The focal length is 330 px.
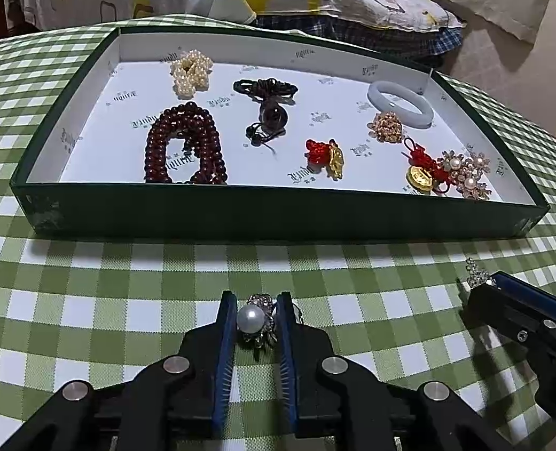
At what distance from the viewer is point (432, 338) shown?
5.56 inches

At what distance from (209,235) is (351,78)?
0.248 meters

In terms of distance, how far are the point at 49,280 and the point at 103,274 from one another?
2.7 centimetres

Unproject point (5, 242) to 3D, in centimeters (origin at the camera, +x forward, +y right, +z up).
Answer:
(12.3, -13.5, -0.9)

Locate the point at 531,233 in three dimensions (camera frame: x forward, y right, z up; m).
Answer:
(0.219, 0.216, -0.007)

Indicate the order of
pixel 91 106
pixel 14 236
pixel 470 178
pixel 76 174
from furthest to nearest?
pixel 470 178 → pixel 91 106 → pixel 76 174 → pixel 14 236

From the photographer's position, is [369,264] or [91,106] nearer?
[369,264]

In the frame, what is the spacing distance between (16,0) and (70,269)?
227.1 centimetres

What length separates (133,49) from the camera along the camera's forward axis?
0.816 feet

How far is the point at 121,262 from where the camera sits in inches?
5.28

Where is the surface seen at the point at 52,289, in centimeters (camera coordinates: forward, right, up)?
(11.7, -9.8, -2.9)

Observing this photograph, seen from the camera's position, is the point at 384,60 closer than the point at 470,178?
No

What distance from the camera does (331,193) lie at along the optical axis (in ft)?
0.446

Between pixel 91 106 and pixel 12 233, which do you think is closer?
pixel 12 233

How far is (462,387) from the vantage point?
126 millimetres

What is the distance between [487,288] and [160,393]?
0.148 meters

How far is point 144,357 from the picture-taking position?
0.364ft

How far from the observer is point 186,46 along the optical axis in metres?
0.259

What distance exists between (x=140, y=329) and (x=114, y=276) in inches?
1.09

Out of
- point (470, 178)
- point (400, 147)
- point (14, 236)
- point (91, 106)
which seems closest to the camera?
point (14, 236)

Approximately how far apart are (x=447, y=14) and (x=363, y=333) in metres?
1.603

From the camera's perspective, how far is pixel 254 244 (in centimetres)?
15.6

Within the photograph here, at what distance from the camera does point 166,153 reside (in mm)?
182
